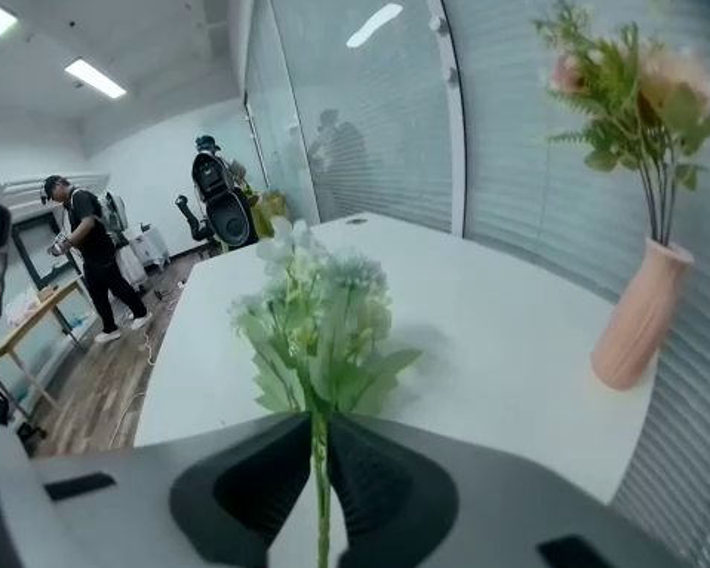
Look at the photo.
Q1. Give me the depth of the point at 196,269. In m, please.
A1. Maybe 0.523 m.

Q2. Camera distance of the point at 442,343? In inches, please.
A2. Depth: 9.1 in.

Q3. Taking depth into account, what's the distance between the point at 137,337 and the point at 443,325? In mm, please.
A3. The distance is about 2416 mm.

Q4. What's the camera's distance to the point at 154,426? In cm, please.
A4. I'd say 14.1 cm.

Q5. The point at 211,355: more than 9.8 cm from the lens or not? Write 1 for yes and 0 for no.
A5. 1

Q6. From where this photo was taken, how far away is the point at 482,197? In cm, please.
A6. Its depth is about 41.9 cm.

